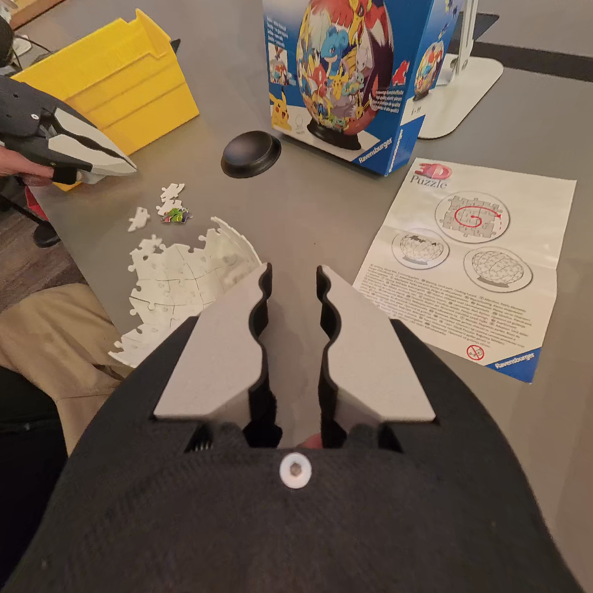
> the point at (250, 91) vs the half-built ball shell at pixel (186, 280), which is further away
the point at (250, 91)
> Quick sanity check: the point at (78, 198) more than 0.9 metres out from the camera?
no
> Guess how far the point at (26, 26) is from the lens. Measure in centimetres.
103.5 centimetres
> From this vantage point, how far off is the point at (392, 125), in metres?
0.251 metres
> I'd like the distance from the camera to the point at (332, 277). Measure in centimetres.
11.8 centimetres
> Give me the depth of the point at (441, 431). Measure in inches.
2.4 inches
